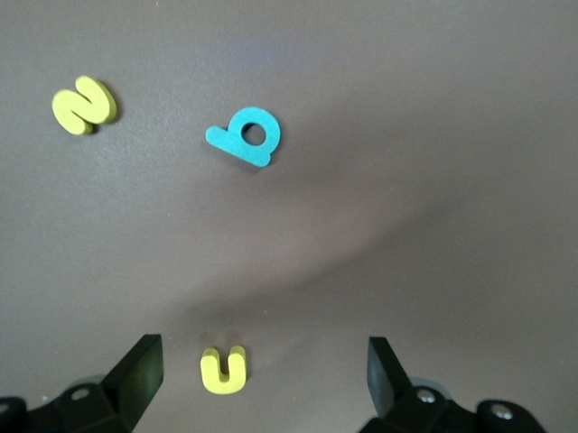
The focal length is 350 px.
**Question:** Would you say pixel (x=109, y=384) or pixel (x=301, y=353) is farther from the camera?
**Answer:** pixel (x=301, y=353)

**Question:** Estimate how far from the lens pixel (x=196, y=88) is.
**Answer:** 0.16 metres

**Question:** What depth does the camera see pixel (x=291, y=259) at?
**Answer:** 0.18 metres

